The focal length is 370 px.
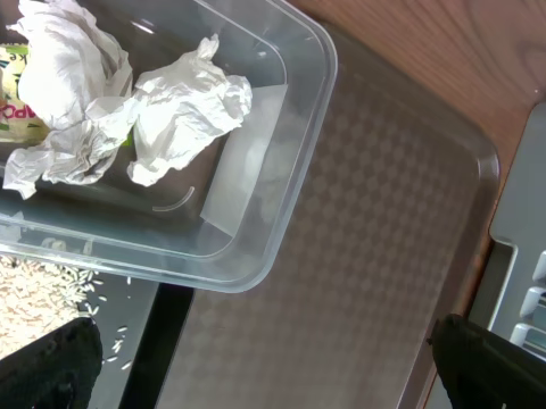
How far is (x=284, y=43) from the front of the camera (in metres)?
0.185

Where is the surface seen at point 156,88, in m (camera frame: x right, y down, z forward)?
(-0.060, -0.059, 0.187)

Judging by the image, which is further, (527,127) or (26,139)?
(527,127)

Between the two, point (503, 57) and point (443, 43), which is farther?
point (503, 57)

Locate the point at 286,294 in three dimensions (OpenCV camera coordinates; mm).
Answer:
(10, 74, 304)

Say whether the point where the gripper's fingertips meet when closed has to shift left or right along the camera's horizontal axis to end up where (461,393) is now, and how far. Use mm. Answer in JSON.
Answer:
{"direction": "right", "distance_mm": 47}

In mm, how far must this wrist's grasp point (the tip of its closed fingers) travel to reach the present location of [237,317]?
199

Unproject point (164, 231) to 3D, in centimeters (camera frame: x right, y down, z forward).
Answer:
(-7.3, 1.8, 24.5)

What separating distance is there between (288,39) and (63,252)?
13.8cm

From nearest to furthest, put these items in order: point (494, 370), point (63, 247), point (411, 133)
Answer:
point (494, 370), point (63, 247), point (411, 133)

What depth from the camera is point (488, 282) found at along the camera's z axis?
41.8 centimetres

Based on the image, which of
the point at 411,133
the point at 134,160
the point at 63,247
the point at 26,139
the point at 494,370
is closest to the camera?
the point at 494,370

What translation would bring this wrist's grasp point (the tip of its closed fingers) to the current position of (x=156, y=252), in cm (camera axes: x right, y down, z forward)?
(-5.1, -1.2, 7.4)

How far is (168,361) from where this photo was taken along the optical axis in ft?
0.856

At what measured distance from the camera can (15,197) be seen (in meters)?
0.201

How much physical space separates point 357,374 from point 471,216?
208 millimetres

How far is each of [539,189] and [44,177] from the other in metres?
0.456

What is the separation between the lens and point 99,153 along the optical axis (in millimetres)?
176

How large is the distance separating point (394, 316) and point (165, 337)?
22.8 centimetres

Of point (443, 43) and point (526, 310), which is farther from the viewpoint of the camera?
point (526, 310)

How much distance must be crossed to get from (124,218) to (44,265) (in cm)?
5.2

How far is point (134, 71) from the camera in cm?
22.2

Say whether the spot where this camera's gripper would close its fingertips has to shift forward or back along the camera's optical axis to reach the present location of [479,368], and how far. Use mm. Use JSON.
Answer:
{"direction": "back", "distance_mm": 17}

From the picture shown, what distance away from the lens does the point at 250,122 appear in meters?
0.222

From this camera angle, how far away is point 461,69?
0.365m

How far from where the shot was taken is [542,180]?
402 mm

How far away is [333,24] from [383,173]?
132 mm
